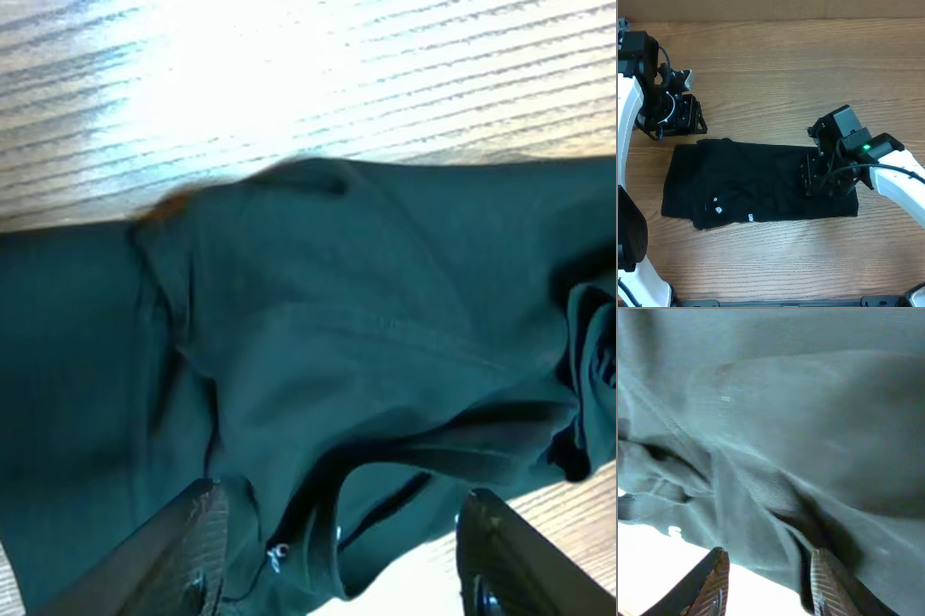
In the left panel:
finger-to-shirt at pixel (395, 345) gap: 14.1 centimetres
